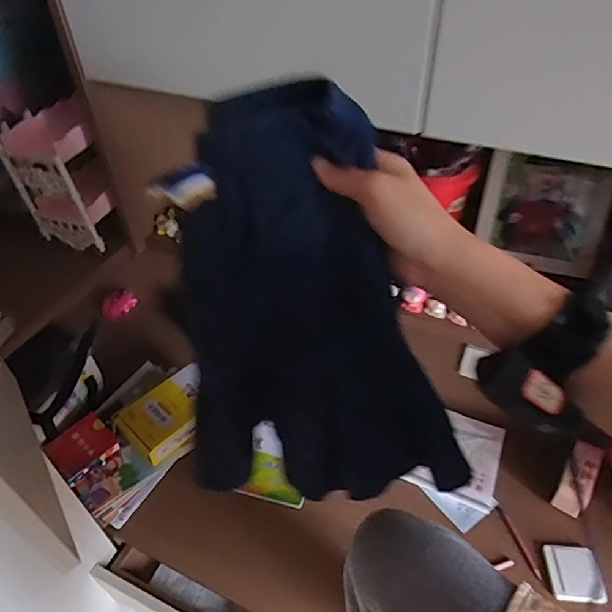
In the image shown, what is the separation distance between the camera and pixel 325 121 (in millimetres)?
315

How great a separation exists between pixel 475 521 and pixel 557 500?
6.58 inches

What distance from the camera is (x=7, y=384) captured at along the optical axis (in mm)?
548

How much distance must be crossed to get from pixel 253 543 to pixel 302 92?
816mm

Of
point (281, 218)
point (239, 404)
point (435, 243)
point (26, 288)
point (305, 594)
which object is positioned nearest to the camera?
point (435, 243)

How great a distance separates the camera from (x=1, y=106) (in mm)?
751

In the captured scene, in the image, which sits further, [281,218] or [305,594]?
[305,594]

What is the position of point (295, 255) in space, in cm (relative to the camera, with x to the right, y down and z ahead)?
(-0.8, -3.8, 37.2)

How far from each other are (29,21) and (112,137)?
28.5 centimetres

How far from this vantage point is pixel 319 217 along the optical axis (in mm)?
356

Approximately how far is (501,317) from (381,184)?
117 mm

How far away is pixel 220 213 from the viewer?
0.361 meters

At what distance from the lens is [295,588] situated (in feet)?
2.824

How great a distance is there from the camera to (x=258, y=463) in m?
0.423

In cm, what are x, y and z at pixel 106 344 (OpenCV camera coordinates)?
(-55.9, 10.7, 137.2)

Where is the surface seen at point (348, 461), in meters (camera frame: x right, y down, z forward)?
(0.034, 0.124, 0.390)

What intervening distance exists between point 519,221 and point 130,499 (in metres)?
0.858

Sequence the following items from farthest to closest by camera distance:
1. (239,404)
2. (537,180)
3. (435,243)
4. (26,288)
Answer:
(26,288), (537,180), (239,404), (435,243)

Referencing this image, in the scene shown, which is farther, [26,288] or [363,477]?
[26,288]

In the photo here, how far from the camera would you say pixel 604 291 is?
0.662m

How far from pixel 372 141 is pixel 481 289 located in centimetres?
12.5

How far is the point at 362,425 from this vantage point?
0.387 metres

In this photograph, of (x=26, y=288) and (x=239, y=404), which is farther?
(x=26, y=288)
